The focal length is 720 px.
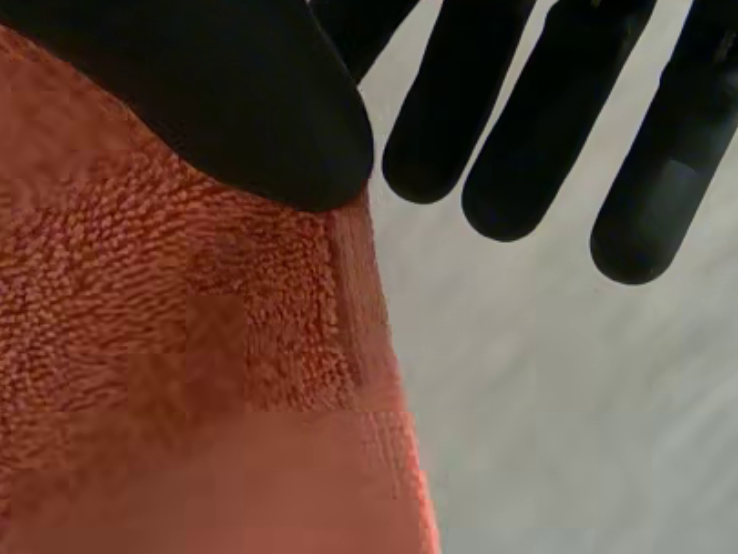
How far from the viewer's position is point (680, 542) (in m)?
0.588

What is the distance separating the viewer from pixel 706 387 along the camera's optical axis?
58.0 cm

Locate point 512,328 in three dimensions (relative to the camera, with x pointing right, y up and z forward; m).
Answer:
(0.114, -0.041, 0.565)

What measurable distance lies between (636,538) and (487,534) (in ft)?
0.417

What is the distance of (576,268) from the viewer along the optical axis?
22.25 inches

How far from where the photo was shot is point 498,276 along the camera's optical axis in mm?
562

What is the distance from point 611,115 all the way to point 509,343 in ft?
0.655

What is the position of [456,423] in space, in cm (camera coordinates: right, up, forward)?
(6.9, -11.6, 56.7)

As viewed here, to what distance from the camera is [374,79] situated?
1.787 ft

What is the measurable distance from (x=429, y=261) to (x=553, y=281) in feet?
0.332

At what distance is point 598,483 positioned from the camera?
0.579m

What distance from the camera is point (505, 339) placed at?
22.27 inches

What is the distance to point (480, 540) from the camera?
576 millimetres

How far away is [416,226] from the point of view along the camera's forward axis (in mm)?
554

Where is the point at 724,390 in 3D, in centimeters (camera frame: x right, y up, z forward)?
(29.6, -9.5, 58.2)
